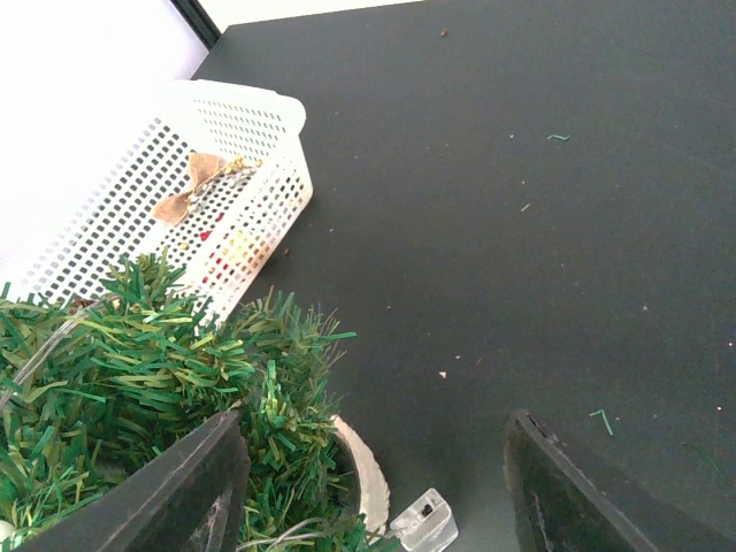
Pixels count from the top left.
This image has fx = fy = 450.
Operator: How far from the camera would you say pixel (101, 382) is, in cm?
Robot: 14.5 cm.
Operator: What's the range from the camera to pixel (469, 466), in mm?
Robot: 318 mm.
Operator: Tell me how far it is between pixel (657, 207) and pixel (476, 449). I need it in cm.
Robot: 23.5 cm.
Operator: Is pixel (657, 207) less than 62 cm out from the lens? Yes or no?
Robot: Yes.
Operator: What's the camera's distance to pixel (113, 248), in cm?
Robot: 55.1 cm.
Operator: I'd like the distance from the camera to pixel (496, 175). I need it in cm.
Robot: 42.7 cm.
